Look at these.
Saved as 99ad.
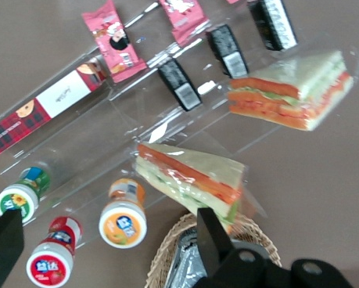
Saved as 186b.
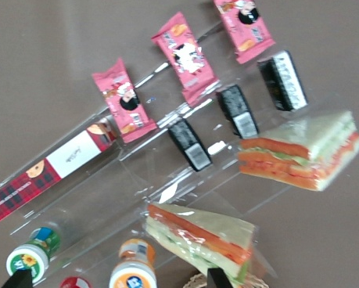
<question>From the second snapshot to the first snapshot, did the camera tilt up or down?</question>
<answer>down</answer>
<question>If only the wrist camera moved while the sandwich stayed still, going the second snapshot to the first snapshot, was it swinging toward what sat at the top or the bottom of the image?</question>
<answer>the bottom</answer>
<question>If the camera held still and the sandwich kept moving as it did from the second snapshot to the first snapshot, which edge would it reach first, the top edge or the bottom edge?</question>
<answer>the top edge</answer>
